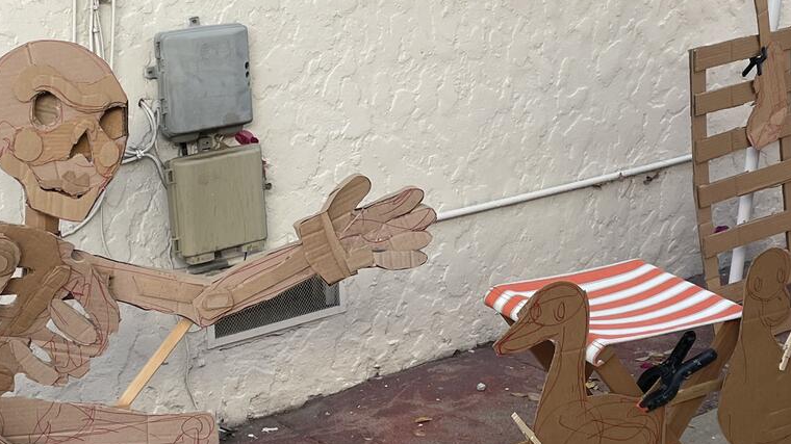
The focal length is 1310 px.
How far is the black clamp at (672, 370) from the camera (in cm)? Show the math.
Endpoints: (645, 409), (710, 347)
Physical size ≈ 24.6 cm
Apparent size = √((710 − 645)² + (409 − 347)²) = 90 px
Distance = focal length × physical size / apparent size = 1310 × 24.6 / 90 = 358.1 cm
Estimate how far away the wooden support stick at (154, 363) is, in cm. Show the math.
Endpoints: (188, 320), (119, 408)
Physical size ≈ 28.8 cm
Apparent size = √((188 − 119)² + (408 − 320)²) = 112 px
Distance = focal length × physical size / apparent size = 1310 × 28.8 / 112 = 336.9 cm
